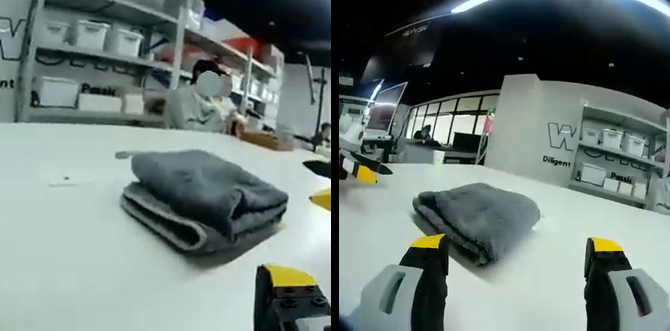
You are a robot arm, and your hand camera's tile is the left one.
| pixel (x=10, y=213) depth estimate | 226 mm |
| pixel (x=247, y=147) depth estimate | 1156 mm |
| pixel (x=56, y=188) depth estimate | 320 mm |
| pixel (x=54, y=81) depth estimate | 1941 mm |
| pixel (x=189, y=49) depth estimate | 3365 mm |
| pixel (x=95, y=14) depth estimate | 2314 mm |
